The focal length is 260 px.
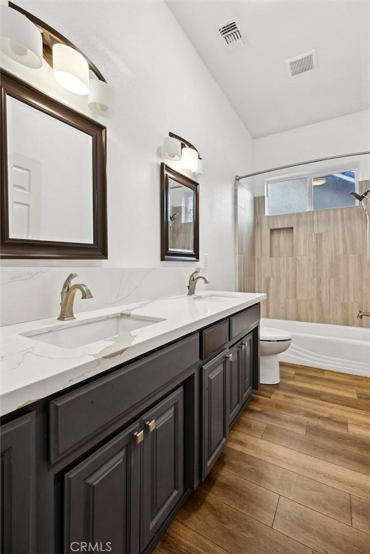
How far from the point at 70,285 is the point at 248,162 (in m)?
3.15

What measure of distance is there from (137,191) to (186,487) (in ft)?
4.94

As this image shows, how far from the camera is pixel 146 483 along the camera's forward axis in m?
0.84

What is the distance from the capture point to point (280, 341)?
2199 millimetres

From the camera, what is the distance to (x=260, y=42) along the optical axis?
2156 millimetres

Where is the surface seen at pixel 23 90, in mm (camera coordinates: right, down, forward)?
(-611, -703, 987)

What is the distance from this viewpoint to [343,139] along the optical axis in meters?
3.12

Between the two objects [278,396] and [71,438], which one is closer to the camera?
[71,438]

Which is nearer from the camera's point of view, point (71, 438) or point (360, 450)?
point (71, 438)

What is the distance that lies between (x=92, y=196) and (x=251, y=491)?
5.21ft

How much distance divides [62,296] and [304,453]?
1547 millimetres

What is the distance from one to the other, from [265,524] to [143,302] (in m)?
1.11

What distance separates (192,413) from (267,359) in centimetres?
145

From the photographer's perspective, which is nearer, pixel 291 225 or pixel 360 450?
pixel 360 450

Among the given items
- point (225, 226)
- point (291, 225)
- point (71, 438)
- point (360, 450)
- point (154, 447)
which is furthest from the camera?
point (291, 225)

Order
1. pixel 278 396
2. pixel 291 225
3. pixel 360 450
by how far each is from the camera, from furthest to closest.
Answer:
pixel 291 225 → pixel 278 396 → pixel 360 450

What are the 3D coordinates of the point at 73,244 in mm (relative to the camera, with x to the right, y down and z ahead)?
(-502, -145, 1173)

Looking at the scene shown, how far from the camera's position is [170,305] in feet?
4.67

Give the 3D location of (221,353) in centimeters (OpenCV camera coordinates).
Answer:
(19, 40, 135)

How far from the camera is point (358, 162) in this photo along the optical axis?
3.06 metres

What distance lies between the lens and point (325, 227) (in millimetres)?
3223

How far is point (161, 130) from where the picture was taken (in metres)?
1.77

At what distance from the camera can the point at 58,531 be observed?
58 centimetres
